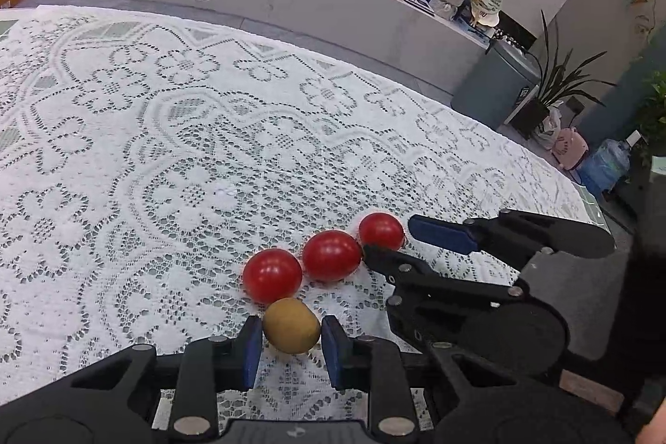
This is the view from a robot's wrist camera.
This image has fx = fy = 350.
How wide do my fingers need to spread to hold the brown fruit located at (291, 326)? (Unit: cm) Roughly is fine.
I'd estimate 3 centimeters.
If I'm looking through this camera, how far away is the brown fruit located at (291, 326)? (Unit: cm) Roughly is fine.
15 centimeters from the camera.
